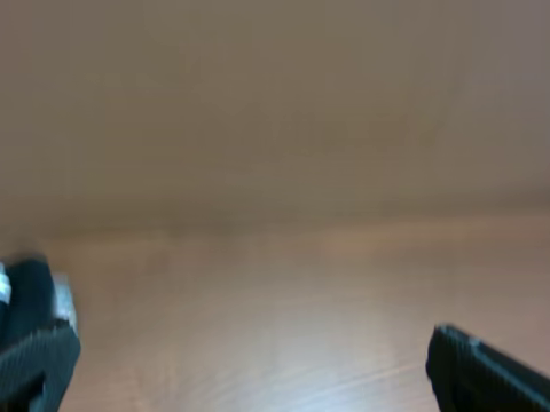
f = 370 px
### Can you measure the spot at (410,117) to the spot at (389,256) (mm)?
237 mm

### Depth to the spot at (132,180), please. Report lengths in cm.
54.3 cm

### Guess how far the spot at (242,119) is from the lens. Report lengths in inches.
19.0 in

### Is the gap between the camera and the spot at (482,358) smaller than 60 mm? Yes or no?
no

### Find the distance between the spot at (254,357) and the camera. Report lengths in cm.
50.1 cm

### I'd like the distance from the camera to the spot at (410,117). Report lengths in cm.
52.4 cm

